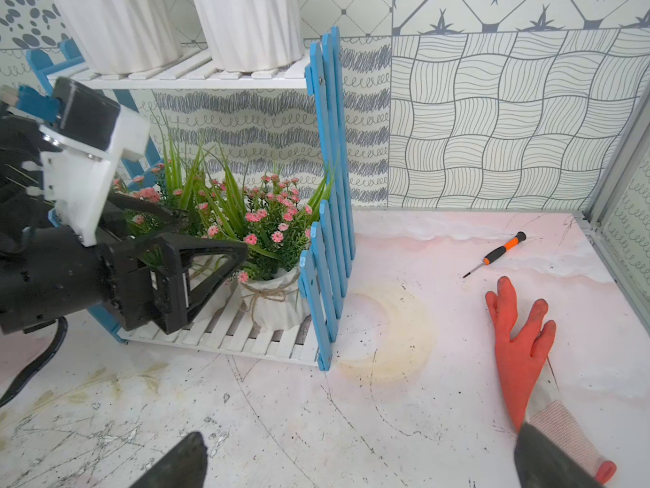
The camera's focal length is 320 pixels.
**Question:** Quick one: fingertip distance to the orange glove near x=522, y=353? A rough figure will do.
**Answer:** 33 centimetres.

